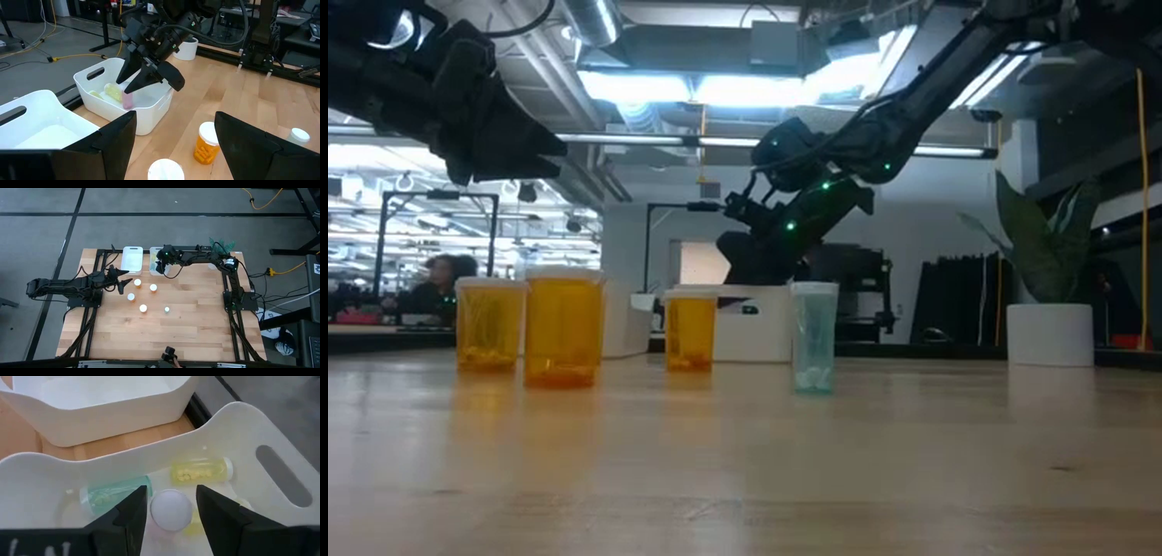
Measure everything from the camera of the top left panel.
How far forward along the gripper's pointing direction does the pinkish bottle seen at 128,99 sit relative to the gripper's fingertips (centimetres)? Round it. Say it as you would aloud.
Twenty-four centimetres.
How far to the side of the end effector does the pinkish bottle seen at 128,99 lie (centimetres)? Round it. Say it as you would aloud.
Nine centimetres left.
